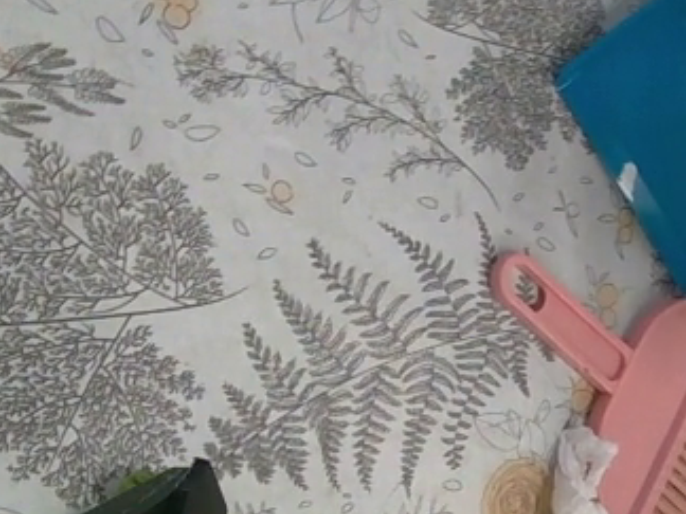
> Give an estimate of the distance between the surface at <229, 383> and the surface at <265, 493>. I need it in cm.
~4.0 cm.
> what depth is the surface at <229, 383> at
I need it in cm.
~30.7 cm.
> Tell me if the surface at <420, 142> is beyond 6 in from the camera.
Yes.
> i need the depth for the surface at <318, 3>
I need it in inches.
~12.9 in.
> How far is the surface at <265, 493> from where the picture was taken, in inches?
~12.3 in.
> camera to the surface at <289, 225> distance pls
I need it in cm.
~31.9 cm.
